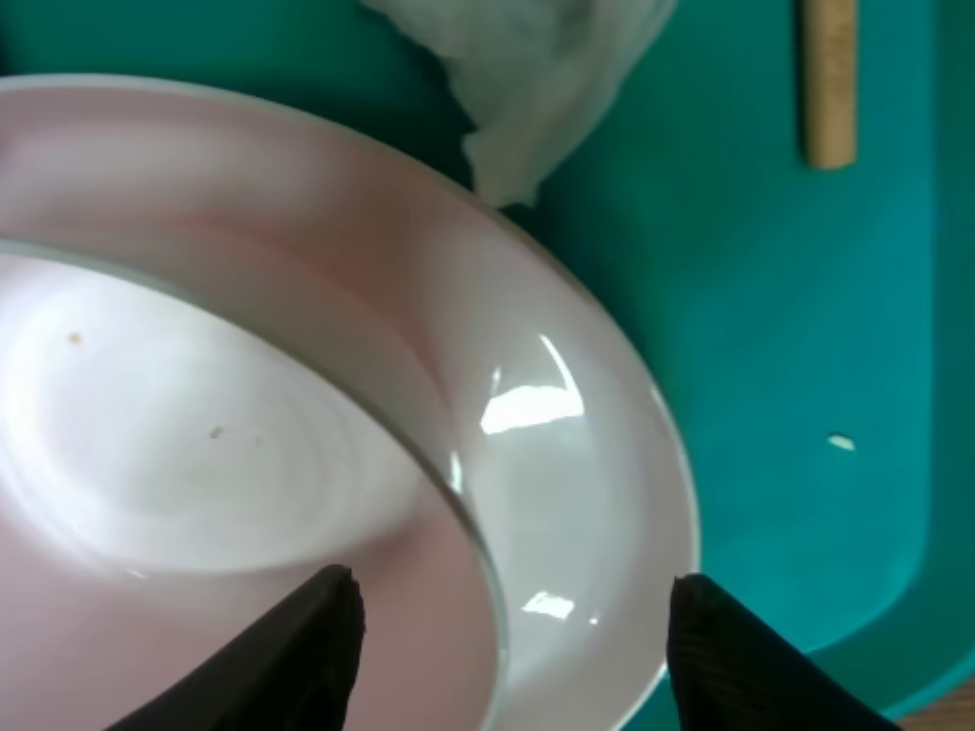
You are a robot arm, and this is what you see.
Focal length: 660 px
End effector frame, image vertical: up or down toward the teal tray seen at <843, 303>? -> Shift up, then it points at the teal tray.
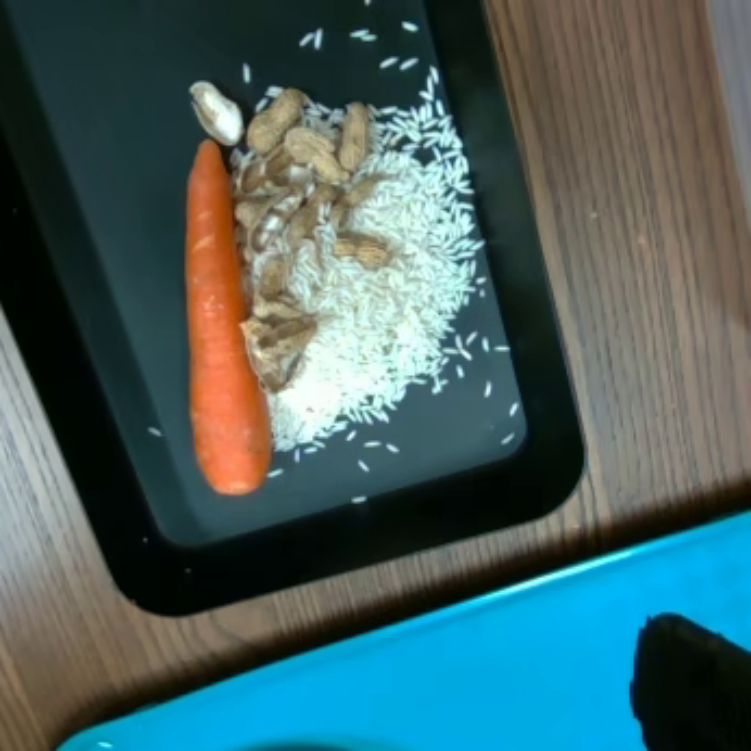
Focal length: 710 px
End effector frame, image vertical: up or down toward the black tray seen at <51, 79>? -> Shift up, then it points at the black tray.
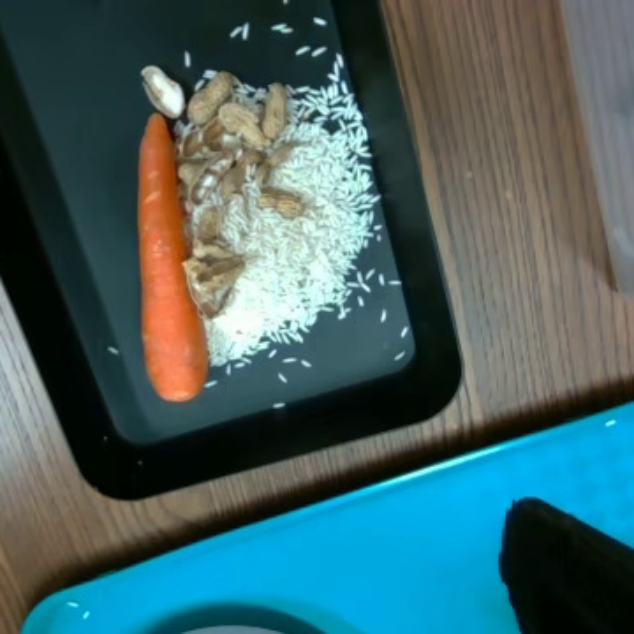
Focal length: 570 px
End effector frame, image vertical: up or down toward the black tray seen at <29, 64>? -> Shift up, then it points at the black tray.
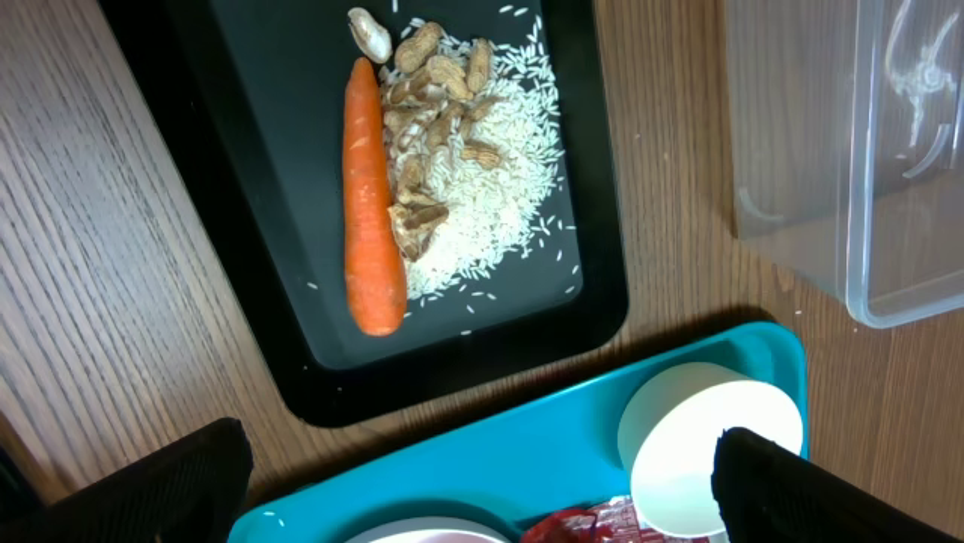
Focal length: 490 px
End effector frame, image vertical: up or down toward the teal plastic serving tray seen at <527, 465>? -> Shift down, then it points at the teal plastic serving tray seen at <527, 465>.
